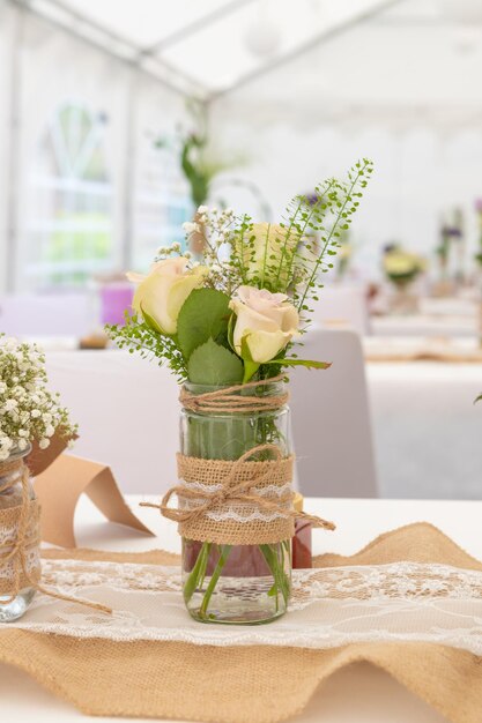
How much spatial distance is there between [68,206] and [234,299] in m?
6.98

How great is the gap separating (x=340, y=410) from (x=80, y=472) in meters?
1.04

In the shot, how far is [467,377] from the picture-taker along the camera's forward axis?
2807mm

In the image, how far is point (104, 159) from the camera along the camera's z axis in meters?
8.55

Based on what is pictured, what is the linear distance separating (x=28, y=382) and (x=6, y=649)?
196 millimetres

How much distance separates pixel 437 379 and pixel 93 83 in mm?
5954

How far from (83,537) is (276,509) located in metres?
0.40

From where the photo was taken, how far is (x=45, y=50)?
7.05 meters

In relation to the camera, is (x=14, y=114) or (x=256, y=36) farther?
(x=256, y=36)

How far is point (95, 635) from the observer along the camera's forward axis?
2.59 ft

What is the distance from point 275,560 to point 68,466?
1.28 feet

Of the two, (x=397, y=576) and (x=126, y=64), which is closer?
(x=397, y=576)

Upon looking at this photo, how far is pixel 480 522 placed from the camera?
1212mm

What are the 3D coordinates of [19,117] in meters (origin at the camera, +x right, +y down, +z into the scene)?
(-1.30, -1.43, 6.53)

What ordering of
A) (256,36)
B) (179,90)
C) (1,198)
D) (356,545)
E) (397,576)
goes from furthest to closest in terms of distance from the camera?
(179,90)
(256,36)
(1,198)
(356,545)
(397,576)

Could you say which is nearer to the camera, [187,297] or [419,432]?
[187,297]

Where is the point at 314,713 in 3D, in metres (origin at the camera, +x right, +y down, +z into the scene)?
(0.05, 0.22, 0.69)

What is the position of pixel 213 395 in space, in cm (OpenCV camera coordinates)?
(-2, 2, 80)

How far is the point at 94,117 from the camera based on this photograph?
825cm

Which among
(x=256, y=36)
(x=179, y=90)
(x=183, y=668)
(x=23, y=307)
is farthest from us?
(x=179, y=90)

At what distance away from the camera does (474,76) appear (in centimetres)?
1110

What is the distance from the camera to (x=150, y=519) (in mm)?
1223

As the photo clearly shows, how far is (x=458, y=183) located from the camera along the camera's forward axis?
37.6 feet
